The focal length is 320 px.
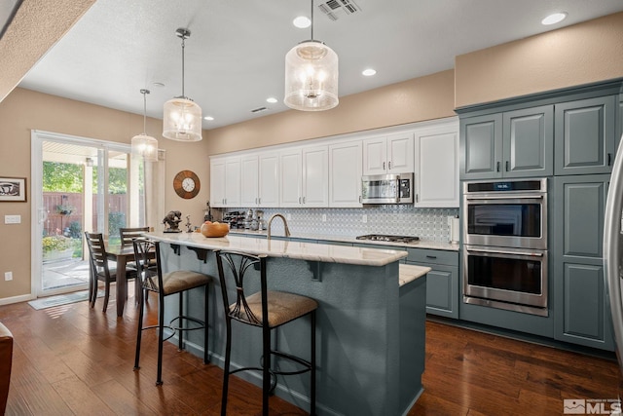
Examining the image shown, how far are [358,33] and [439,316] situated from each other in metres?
3.16

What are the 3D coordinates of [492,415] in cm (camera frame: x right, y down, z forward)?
(116, 133, 206)

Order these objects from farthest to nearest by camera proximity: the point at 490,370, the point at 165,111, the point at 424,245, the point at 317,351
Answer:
1. the point at 424,245
2. the point at 165,111
3. the point at 490,370
4. the point at 317,351

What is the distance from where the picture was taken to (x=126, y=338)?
322cm

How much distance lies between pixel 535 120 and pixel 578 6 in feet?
3.05

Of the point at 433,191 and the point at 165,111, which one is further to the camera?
the point at 433,191

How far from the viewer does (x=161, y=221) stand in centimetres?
588

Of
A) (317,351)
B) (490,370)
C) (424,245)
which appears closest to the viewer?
(317,351)

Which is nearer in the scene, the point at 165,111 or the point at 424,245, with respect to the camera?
the point at 165,111

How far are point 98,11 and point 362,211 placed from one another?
377 cm

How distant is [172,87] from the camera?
14.3 feet

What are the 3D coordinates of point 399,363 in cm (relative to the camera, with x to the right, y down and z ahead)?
(53, 94, 194)

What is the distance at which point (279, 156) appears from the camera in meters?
5.57

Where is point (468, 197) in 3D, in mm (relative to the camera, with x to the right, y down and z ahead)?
(1673, -114, 3406)

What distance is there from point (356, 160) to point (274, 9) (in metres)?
2.37

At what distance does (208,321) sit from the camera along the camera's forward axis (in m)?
2.74

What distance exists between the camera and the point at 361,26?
294 centimetres

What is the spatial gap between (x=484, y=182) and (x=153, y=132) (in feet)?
17.8

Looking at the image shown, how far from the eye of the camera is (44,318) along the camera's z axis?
3.79 metres

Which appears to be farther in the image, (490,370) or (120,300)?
(120,300)

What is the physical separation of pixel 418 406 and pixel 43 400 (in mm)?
2563

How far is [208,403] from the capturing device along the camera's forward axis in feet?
7.14

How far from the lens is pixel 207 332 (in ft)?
8.86
